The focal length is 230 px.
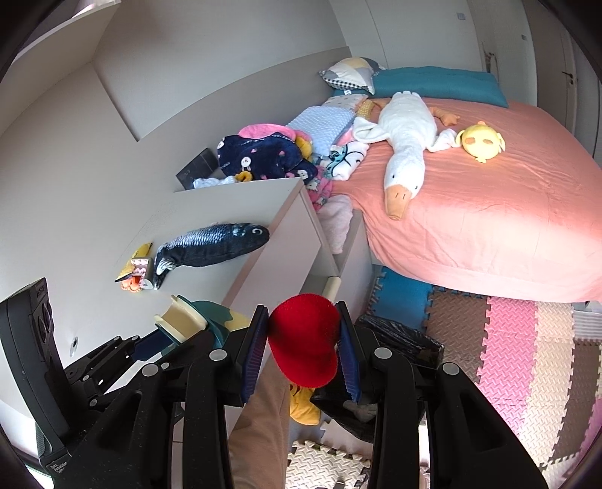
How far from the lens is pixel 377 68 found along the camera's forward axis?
4.628 feet

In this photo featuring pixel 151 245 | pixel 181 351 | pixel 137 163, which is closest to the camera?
pixel 181 351

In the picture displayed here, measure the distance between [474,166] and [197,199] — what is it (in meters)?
0.969

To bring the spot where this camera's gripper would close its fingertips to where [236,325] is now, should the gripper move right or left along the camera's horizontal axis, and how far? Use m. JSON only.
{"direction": "left", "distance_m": 0.053}

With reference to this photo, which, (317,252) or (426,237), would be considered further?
(426,237)

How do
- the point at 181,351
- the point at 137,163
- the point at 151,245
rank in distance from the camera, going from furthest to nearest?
the point at 137,163 → the point at 151,245 → the point at 181,351

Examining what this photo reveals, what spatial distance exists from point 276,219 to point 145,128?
57.9cm

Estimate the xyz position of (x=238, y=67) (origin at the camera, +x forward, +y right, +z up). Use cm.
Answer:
(77.0, -28.2, 84.3)

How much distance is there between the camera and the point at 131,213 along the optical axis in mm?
552

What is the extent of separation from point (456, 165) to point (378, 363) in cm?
93.3

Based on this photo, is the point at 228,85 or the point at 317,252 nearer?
the point at 317,252

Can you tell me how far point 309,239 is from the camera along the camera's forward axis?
475 millimetres

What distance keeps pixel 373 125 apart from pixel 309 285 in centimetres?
77.5

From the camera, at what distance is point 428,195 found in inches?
25.75

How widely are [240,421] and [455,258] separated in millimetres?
842

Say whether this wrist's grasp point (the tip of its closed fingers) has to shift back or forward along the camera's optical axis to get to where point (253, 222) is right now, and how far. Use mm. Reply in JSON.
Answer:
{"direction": "forward", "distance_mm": 247}

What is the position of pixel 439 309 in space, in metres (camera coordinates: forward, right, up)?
(0.847, 0.596, -0.241)

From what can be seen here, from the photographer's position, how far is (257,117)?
0.936 metres

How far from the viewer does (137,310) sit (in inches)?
13.52

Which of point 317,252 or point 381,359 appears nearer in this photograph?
point 381,359

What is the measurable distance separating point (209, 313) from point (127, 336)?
0.298 metres

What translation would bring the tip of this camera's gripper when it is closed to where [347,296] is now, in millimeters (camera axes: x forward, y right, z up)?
(603, 149, -105)

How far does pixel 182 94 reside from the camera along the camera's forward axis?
59.8 centimetres

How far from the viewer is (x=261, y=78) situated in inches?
35.36

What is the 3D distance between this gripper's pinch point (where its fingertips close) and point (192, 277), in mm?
276

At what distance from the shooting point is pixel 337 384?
28.05 inches

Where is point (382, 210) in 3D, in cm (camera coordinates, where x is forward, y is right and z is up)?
(72.8, 27.0, 14.3)
